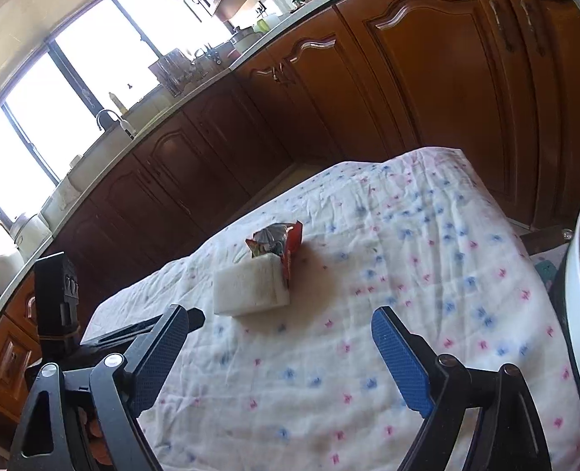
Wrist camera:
* **white sponge position in the image:** x=250, y=291
